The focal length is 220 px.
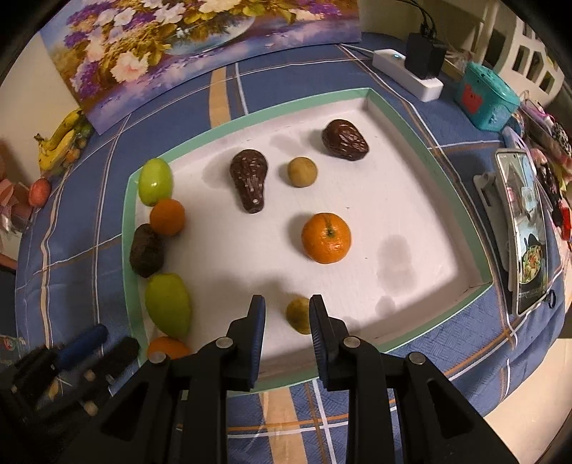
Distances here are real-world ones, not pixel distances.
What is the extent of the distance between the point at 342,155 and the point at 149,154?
0.242 metres

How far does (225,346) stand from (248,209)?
4.76 inches

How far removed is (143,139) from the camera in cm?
25.0

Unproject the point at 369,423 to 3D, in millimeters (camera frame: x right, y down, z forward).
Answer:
(24, 50, 43)

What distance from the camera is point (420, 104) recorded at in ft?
0.669

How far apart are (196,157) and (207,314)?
0.531 feet

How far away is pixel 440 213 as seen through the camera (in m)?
0.160

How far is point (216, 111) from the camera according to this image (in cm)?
23.3

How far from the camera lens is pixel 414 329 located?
0.132 meters

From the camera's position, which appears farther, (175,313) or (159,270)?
(159,270)

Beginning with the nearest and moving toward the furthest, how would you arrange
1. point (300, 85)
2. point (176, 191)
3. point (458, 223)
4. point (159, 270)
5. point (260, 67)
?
point (458, 223) → point (159, 270) → point (176, 191) → point (300, 85) → point (260, 67)

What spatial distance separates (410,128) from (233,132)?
176mm

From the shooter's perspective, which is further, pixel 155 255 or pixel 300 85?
pixel 300 85

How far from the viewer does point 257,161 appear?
16.8cm

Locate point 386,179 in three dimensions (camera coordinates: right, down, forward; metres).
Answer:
(0.092, -0.059, 0.177)

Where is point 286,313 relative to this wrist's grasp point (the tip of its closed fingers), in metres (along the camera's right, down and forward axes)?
(0.000, 0.014, 0.026)

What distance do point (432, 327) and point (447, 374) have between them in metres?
0.068

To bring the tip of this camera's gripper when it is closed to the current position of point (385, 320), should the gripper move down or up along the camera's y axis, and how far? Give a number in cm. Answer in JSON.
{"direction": "down", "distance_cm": 2.0}

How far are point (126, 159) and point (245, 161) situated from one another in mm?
228

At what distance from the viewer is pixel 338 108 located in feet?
0.667

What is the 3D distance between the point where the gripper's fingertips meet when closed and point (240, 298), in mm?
51

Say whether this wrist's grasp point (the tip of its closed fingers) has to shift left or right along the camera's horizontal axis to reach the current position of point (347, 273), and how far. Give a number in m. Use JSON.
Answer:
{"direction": "right", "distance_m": 0.046}

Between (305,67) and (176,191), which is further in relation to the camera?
(305,67)

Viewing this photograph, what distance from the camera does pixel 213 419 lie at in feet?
0.138

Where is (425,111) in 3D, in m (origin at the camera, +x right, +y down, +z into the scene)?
(0.179, -0.169, 0.197)

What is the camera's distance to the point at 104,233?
0.215 metres

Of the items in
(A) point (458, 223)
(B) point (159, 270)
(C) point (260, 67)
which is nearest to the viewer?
(A) point (458, 223)
